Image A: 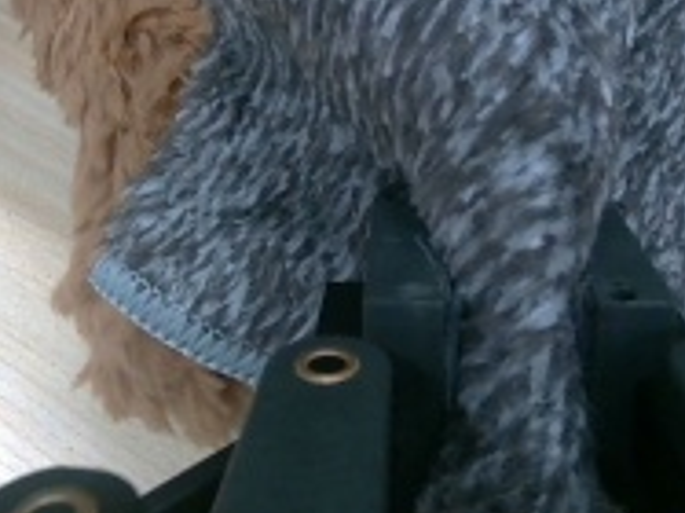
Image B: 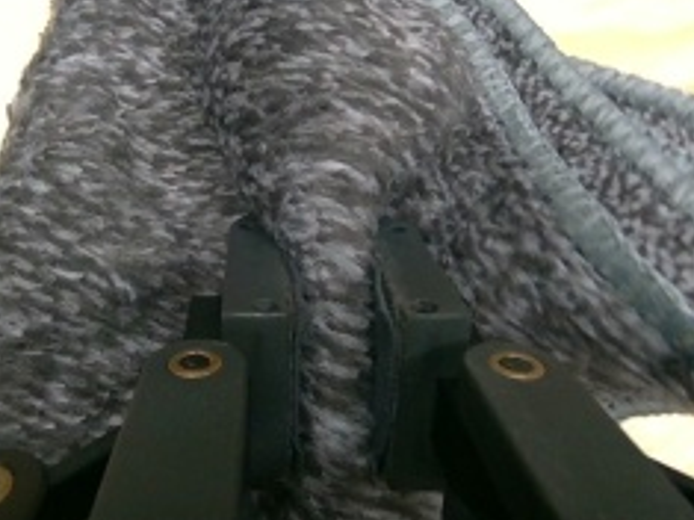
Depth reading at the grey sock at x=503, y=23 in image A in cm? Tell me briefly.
Somewhere near 7.7 cm.
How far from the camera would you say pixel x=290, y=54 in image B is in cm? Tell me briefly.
Approximately 10.0 cm.
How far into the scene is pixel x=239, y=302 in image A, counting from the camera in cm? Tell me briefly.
9.9 cm or so.
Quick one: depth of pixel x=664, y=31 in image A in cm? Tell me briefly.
The camera is 10.7 cm from pixel x=664, y=31 in image A.
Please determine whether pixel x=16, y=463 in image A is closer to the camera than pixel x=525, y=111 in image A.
No
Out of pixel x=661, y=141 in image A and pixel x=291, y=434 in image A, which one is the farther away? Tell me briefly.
Pixel x=661, y=141 in image A is deeper.
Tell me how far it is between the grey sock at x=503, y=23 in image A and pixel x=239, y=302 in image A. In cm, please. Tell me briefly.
Approximately 4.6 cm.
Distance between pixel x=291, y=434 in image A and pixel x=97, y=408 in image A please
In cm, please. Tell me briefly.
My estimate is 12.2 cm.
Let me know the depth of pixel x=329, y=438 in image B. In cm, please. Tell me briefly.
It's 8.7 cm away.
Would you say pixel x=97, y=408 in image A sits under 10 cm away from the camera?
No
